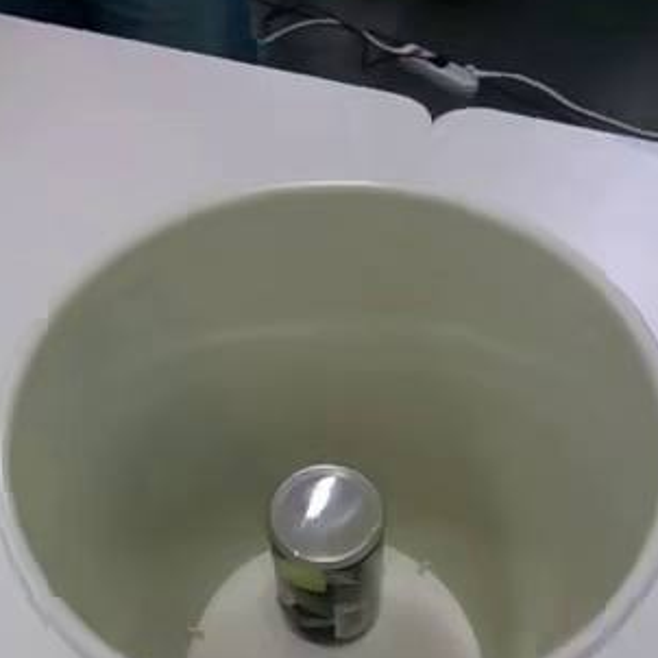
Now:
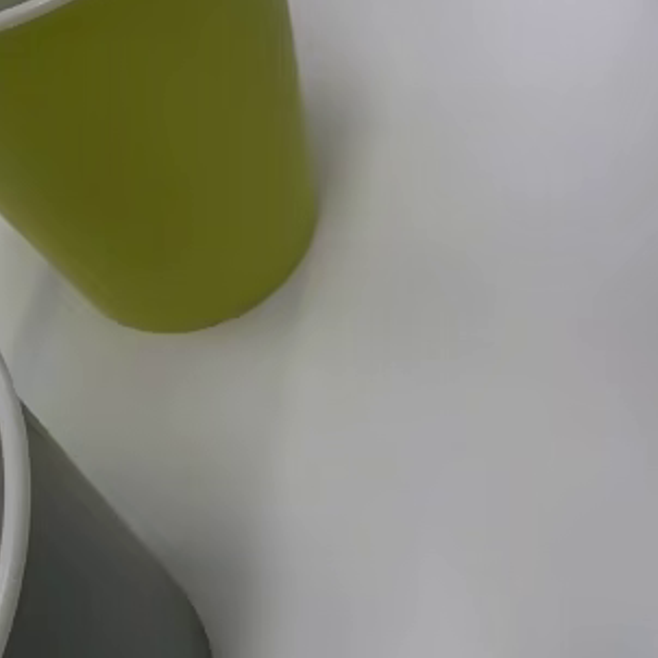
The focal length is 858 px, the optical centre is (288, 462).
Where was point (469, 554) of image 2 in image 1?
out of view
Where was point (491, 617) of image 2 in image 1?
out of view
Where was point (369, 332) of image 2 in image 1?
out of view
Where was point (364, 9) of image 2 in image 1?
hidden
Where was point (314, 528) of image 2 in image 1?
out of view
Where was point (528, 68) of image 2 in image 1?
out of view
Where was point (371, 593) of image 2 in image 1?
out of view
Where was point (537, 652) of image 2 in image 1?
out of view
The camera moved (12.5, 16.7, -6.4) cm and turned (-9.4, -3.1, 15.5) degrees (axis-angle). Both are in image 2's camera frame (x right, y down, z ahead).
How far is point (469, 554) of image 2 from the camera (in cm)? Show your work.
In image 1: out of view, so can't triangulate
Estimated depth ≈ 40.2 cm
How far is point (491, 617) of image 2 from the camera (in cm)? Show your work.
In image 1: out of view, so can't triangulate
Estimated depth ≈ 38.9 cm
